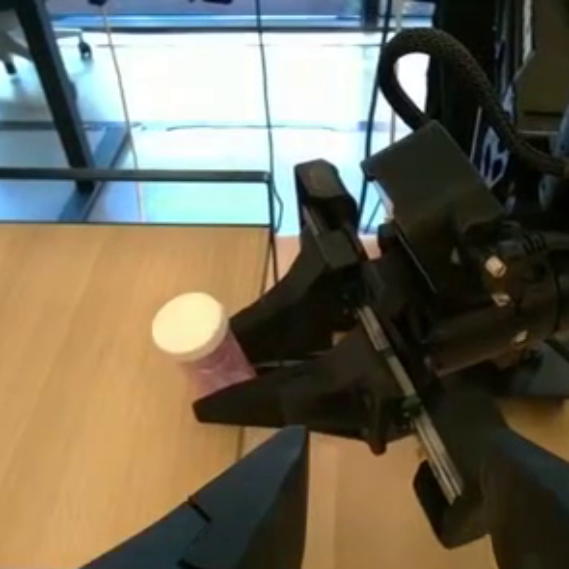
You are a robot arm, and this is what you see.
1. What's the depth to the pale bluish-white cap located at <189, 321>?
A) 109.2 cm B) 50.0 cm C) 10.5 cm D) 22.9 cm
D
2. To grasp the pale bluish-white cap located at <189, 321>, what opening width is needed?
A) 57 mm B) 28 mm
B
